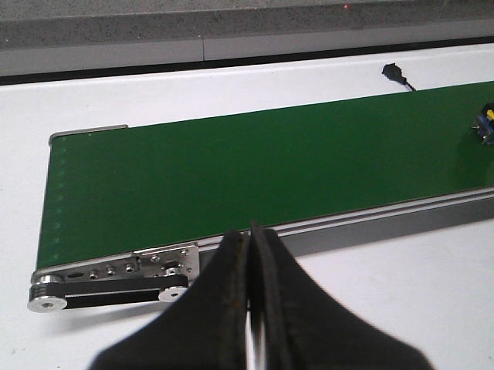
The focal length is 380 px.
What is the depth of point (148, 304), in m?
0.356
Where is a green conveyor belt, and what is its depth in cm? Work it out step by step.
Location: (140, 188)
Edge pixels: (45, 203), (470, 125)
Span in pixels = √((470 - 45)² + (203 - 125)²) = 432 px
Physical span ≈ 44.5 cm
Distance from the camera = focal length × physical span / span in pixels = 380 × 44.5 / 432 = 39.1 cm
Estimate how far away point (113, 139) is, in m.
0.394
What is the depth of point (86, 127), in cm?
49.7
